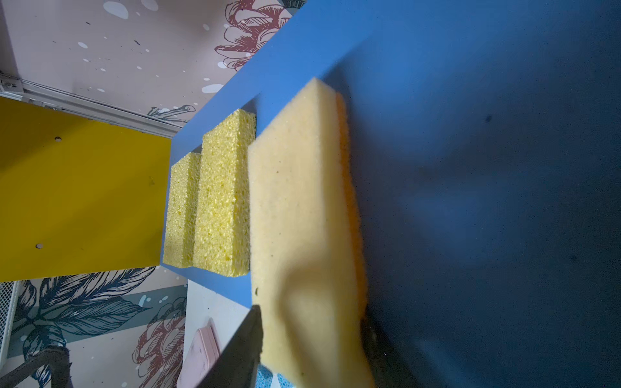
Specify the displacement of the fingertips to the pale yellow sponge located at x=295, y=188, resolved along the gripper's left-right, up-down and forward-back axes. Measure in centimetres. Reply in plain English.
0.5 cm left, 4.5 cm up and 2.5 cm forward to reach the pale yellow sponge.

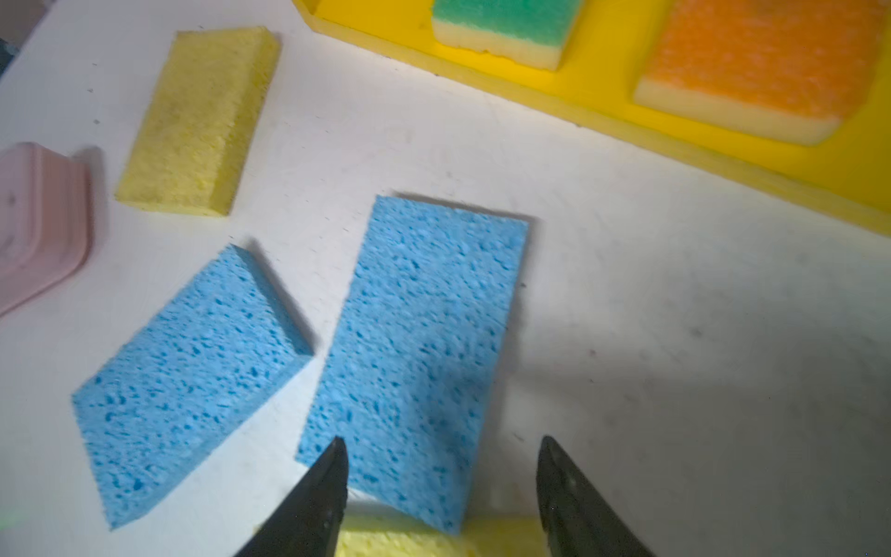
Specify the displacement of the fingertips to the long blue sponge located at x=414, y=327, resolved along the gripper's left-right, up-down and forward-back axes. Measure in centimetres. Reply in plain English.
1.2 cm left, 0.6 cm up and 5.2 cm forward to reach the long blue sponge.

